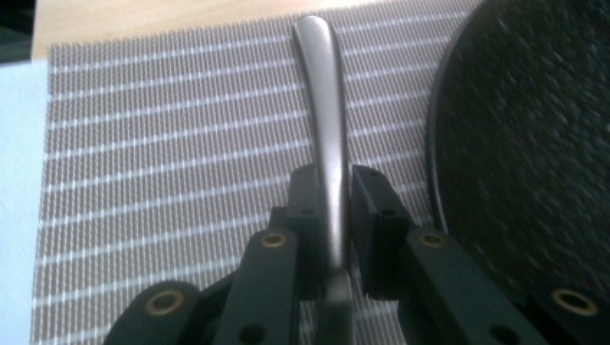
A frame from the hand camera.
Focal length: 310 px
Does the surface at column 320, row 250 appear deeper in the image than the surface at column 302, row 115? (yes/no) No.
Nearer to camera: the surface at column 148, row 49, or the surface at column 30, row 308? The surface at column 30, row 308.
Going by depth from the camera, is the surface at column 390, row 122 the nearer one relative to the surface at column 374, row 246? (yes/no) No.
How much distance separates the camera from the surface at column 537, row 266 in cm? 9.3 cm.
How long would a straight line from the surface at column 30, row 308 to the surface at column 302, row 115 be in cm? 11.1 cm.
